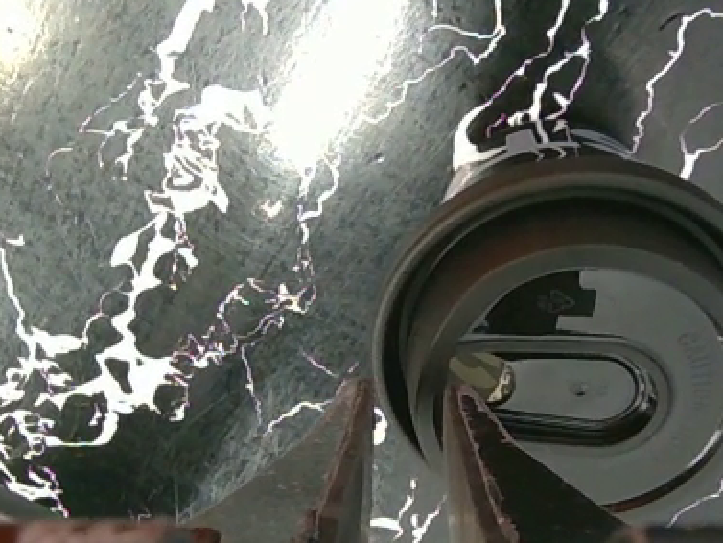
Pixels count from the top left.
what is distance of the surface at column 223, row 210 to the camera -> 261 mm
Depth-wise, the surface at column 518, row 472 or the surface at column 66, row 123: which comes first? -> the surface at column 518, row 472
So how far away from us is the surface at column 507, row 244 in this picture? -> 141 mm
